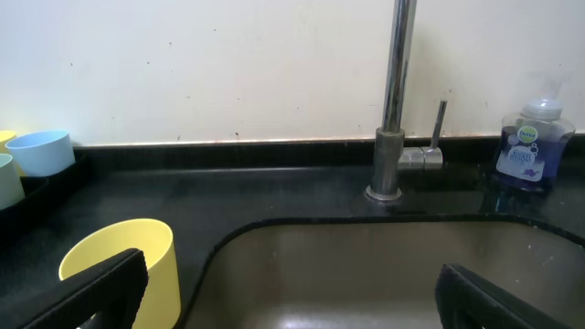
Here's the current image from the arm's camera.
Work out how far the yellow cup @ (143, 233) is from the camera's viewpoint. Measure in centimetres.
25.9 centimetres.

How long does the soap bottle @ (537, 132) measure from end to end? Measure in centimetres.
12.6 centimetres.

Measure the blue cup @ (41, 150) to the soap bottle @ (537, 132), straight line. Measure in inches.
27.7 inches.

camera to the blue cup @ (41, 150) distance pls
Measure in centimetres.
43.2 centimetres.

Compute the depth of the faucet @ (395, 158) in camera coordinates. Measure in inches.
15.2 inches.

